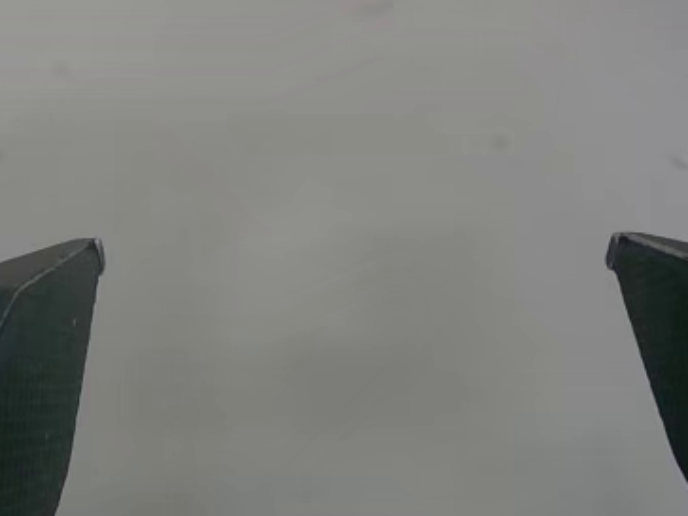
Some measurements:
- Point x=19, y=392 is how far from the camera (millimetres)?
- 70 millimetres
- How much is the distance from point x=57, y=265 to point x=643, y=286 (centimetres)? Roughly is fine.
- 7 centimetres
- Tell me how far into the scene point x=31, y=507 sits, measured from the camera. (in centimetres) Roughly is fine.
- 7 centimetres
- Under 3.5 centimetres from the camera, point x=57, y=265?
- no
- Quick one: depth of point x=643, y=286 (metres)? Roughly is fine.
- 0.10 metres
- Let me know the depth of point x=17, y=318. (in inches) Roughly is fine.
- 3 inches
